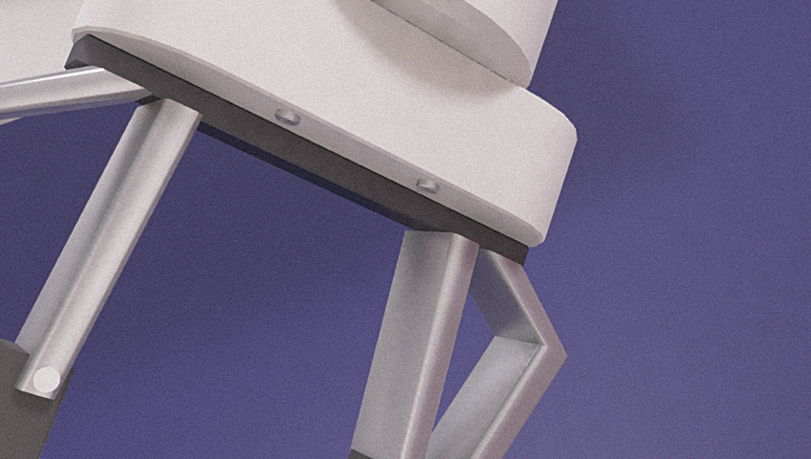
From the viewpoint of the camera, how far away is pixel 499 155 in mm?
203

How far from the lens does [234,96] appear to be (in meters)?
0.186

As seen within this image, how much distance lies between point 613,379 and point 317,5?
1193mm

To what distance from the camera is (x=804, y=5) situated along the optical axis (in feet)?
5.298

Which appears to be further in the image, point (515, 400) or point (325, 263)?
point (325, 263)

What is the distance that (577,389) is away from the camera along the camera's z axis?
1.304m

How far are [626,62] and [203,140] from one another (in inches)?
26.99

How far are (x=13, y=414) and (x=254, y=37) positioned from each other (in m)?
0.079

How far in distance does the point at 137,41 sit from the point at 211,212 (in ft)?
4.211

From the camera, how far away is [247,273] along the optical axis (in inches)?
54.57

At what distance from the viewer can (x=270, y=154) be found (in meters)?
0.198

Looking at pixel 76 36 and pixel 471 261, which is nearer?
pixel 76 36

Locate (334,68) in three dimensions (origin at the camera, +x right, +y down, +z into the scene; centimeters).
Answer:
(-1.4, -3.1, 18.4)

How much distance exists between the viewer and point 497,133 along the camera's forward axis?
20.3 cm

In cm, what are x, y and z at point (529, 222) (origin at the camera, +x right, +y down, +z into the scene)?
(2.7, -0.2, 20.9)

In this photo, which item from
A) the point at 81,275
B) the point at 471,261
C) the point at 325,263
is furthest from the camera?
the point at 325,263

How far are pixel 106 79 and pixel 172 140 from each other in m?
0.016

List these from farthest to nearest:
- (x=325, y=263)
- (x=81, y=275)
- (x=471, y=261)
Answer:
(x=325, y=263)
(x=471, y=261)
(x=81, y=275)

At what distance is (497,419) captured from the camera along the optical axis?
0.220 m

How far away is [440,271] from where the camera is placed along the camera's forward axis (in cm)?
21.2

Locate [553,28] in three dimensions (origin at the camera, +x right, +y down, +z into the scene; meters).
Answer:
(0.244, -0.332, 1.594)

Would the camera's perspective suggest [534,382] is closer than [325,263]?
Yes

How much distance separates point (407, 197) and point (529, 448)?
3.632 ft
